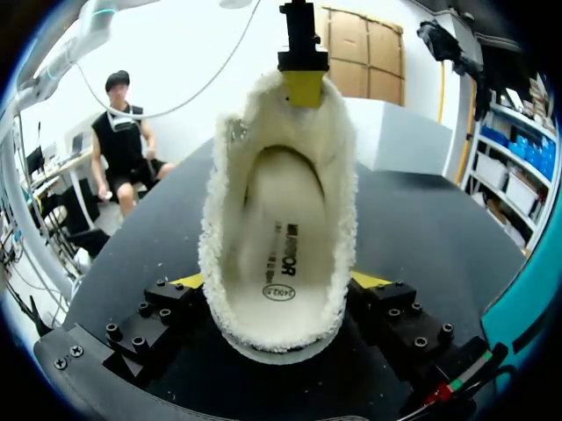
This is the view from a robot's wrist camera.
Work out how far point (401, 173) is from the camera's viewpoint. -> Point (401, 173) sits about 345 mm away.
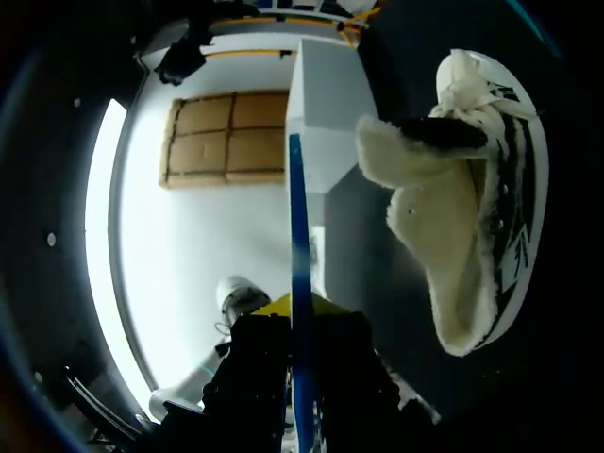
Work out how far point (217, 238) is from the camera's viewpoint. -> Point (217, 238) sits about 1427 mm away.
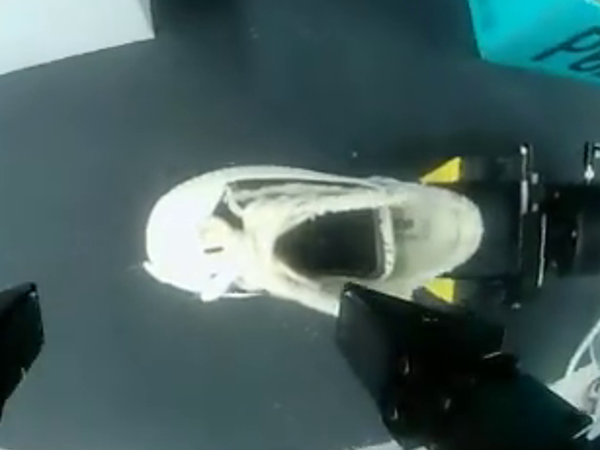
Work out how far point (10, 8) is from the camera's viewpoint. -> Point (10, 8) sits about 190 mm away.
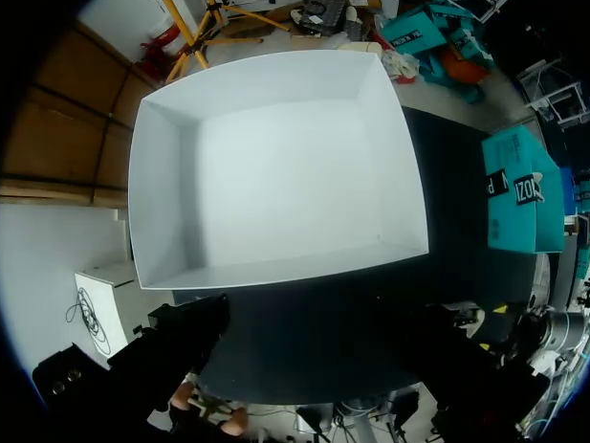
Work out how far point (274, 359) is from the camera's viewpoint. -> Point (274, 359) sits about 344 mm away.
